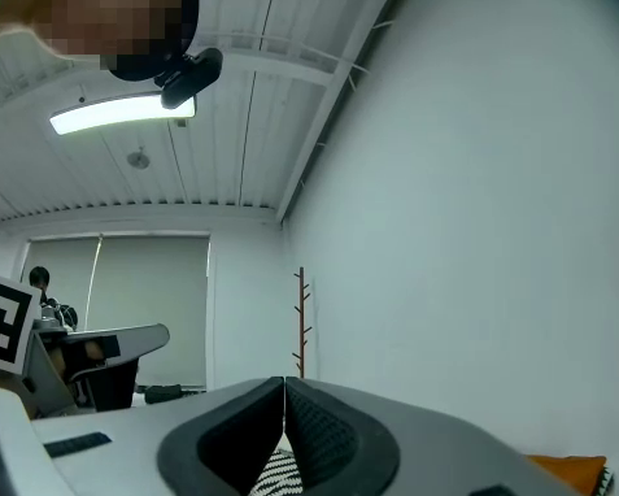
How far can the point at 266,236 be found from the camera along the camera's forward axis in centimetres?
276.3

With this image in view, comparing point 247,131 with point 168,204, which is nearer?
point 247,131

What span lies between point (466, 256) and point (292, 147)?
1.921 meters

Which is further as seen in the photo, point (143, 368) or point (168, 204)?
point (168, 204)

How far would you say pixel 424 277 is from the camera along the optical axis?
2.605 ft

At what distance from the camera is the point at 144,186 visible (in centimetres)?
200.5

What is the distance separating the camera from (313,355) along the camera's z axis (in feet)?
5.502

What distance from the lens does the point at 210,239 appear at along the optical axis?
2479 mm

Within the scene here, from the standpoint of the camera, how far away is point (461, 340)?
582 mm

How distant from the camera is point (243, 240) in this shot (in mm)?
2620

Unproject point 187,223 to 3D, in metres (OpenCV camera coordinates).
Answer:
(-1.721, -0.386, 2.494)

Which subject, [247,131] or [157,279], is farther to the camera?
[157,279]

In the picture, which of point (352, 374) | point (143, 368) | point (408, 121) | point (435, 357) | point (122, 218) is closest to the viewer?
point (435, 357)

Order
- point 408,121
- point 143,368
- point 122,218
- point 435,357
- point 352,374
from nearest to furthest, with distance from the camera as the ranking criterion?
point 435,357, point 408,121, point 352,374, point 143,368, point 122,218

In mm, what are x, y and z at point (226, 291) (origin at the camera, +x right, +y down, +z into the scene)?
(-1021, 525, 2233)

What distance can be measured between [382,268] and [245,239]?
204.9cm

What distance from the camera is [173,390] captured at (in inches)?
61.83

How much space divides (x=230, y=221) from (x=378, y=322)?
7.869 ft

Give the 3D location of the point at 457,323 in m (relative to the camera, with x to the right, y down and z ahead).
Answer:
(0.556, 0.259, 0.615)

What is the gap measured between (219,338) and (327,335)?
131.9 centimetres

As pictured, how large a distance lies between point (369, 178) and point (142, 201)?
9.636 ft

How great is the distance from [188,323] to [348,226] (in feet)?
7.171

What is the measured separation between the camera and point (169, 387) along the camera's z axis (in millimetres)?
1587
